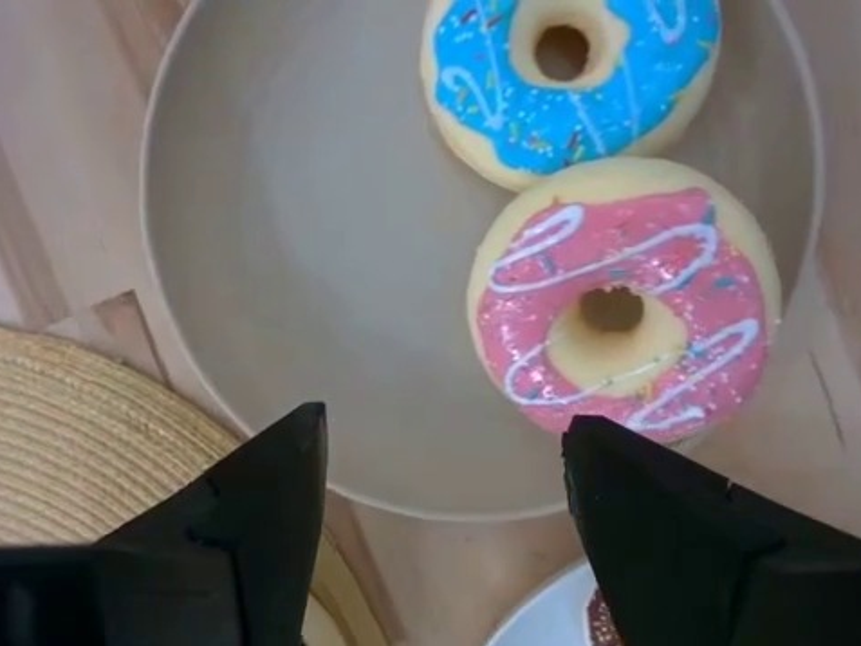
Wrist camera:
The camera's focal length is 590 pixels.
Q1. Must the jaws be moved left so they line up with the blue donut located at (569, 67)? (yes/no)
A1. no

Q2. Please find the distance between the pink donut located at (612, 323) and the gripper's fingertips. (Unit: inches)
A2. 3.1 in.

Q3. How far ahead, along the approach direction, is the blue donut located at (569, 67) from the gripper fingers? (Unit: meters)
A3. About 0.101 m, forward only.

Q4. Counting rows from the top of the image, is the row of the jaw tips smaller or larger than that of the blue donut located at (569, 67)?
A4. The row number is larger for the jaw tips.

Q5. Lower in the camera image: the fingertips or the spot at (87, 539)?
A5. In the camera image, the spot at (87, 539) appears lower than the fingertips.

